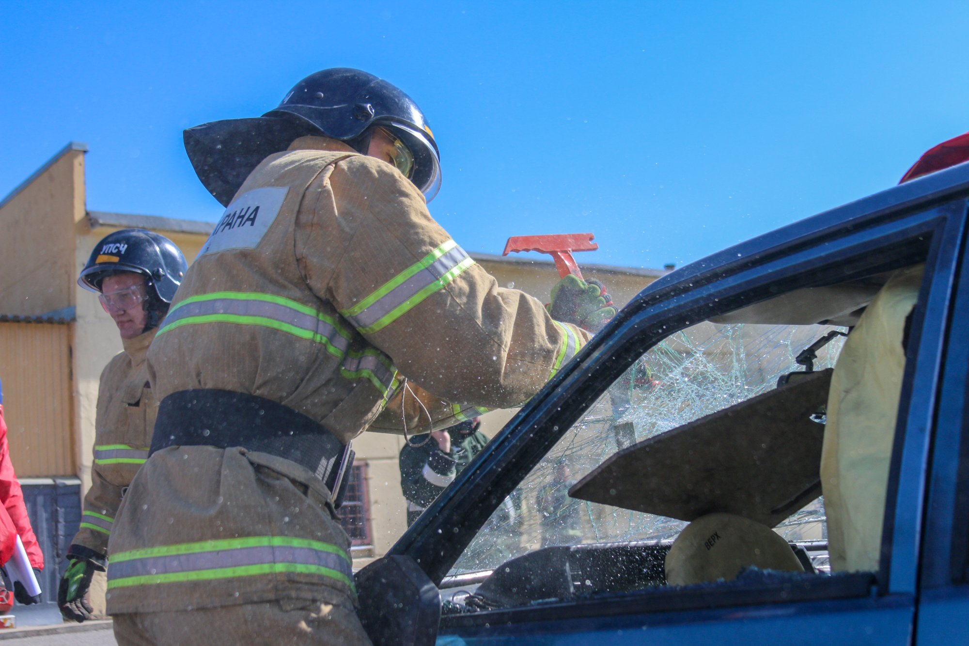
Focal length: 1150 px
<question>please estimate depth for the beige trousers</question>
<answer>approximately 2.07m</answer>
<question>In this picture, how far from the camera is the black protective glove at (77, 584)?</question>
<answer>approximately 3.92m</answer>
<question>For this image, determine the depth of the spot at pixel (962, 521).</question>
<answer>approximately 1.71m</answer>
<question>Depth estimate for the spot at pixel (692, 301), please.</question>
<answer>approximately 2.08m</answer>
